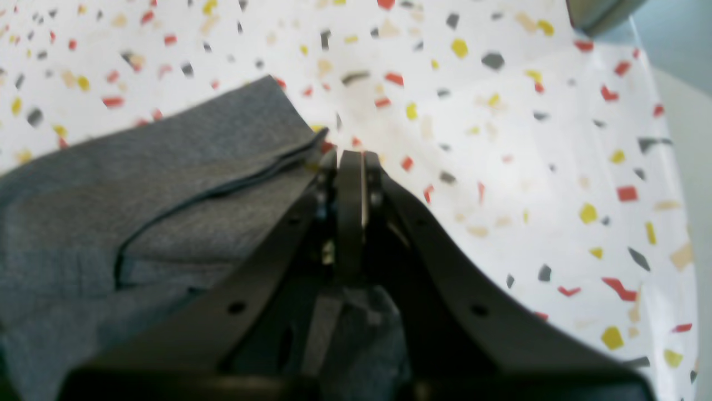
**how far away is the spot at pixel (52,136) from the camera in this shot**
~200 millimeters

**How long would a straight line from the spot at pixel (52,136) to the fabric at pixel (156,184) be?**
~99 millimeters

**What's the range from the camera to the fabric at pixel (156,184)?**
~172 millimeters

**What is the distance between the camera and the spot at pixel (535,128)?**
~191 millimeters

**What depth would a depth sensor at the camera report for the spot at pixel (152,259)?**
~167 millimeters

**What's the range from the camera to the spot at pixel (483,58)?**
~199 millimeters

